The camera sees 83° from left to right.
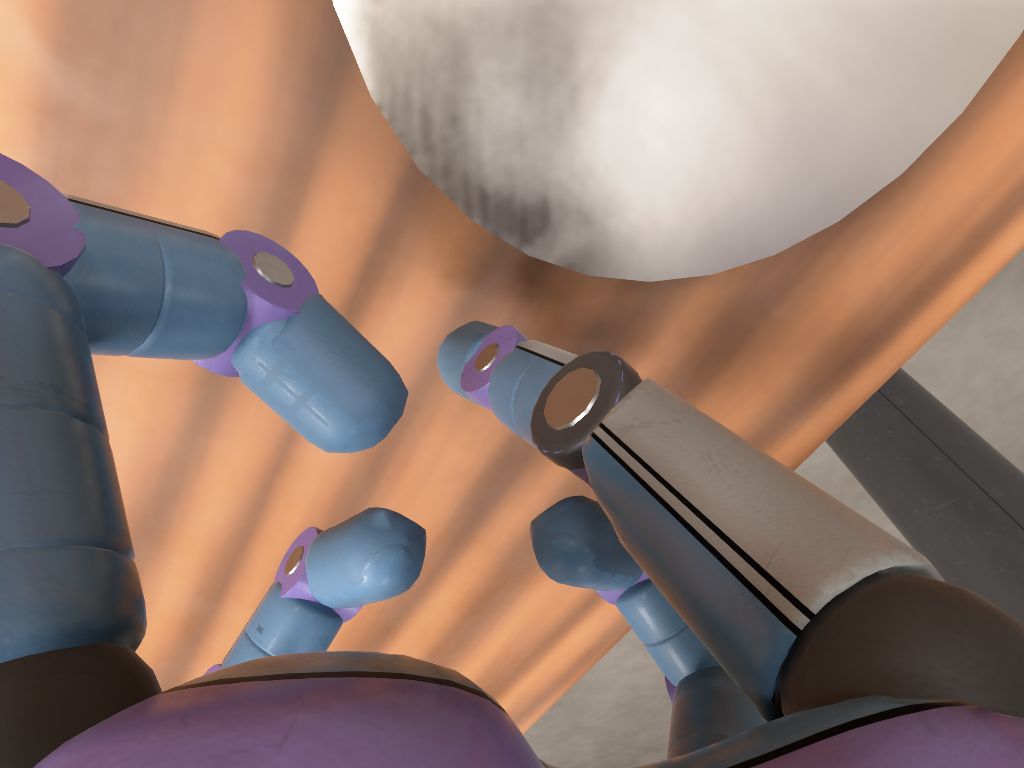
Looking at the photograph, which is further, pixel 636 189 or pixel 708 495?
pixel 636 189

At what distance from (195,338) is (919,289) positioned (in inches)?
9.11

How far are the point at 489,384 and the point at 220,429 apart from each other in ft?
0.430

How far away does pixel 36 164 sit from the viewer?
0.515 ft

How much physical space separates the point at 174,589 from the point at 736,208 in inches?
10.79

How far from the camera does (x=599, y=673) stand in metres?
1.884

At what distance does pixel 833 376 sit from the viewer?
0.756ft

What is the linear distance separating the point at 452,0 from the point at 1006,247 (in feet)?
0.679

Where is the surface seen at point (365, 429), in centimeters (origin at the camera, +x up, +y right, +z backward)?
(-0.8, -2.7, -10.8)

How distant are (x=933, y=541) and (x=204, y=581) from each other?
2.500ft

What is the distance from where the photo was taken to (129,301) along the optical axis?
8.2 cm

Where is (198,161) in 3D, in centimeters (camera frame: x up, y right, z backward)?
(6.1, -8.6, -16.1)

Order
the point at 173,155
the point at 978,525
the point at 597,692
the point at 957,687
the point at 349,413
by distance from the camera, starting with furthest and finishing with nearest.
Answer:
the point at 597,692 > the point at 978,525 > the point at 173,155 > the point at 349,413 > the point at 957,687

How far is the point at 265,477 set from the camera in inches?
9.04

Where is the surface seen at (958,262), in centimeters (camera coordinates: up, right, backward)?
(4.3, 15.7, -20.6)

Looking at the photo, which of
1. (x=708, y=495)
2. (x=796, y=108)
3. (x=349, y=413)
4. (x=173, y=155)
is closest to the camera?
(x=708, y=495)

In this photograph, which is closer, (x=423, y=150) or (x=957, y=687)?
(x=957, y=687)

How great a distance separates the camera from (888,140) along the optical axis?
0.144 metres

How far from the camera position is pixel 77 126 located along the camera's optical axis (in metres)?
0.153

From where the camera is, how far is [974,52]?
135mm

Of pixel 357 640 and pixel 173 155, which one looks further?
pixel 357 640

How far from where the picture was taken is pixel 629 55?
0.125 m
